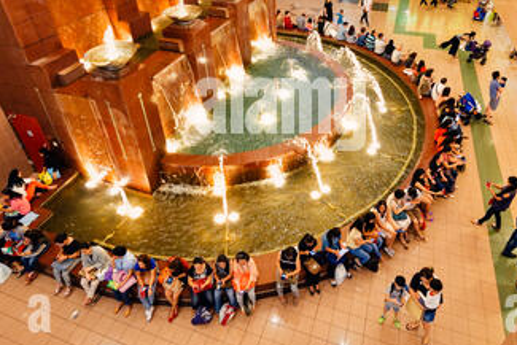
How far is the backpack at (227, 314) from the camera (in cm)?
499.8
